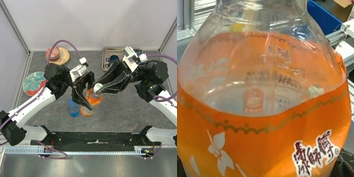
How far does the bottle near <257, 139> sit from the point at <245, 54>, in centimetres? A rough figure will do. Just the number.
3
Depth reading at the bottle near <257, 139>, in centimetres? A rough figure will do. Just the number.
8
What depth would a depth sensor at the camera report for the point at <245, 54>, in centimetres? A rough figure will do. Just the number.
9
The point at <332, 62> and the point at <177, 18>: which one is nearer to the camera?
point at <332, 62>
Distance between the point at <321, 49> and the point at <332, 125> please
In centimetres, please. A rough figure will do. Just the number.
3
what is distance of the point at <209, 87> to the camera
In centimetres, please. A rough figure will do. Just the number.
9
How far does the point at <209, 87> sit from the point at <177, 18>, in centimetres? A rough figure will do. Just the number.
81
